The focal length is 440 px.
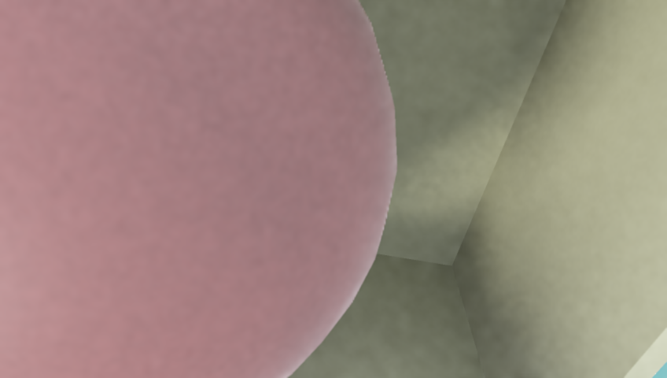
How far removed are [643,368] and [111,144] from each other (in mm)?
56

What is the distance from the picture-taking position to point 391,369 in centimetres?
7.8

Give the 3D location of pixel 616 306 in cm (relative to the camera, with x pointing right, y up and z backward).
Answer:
(3.3, -1.4, -5.2)

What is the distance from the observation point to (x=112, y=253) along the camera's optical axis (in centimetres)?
2.5

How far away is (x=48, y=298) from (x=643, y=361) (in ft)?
0.184

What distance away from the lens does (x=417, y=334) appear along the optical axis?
0.086 m

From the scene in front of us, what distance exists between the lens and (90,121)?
0.078 ft

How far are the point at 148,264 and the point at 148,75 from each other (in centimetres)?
1.1

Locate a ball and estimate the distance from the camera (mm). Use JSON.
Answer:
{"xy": [186, 183], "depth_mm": 26}

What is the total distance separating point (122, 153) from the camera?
0.081 ft

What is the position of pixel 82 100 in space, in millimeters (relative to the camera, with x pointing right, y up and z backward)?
(-13, 5, -24)

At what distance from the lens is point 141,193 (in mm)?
25

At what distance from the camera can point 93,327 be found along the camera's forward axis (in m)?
0.026

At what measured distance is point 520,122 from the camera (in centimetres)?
8.4
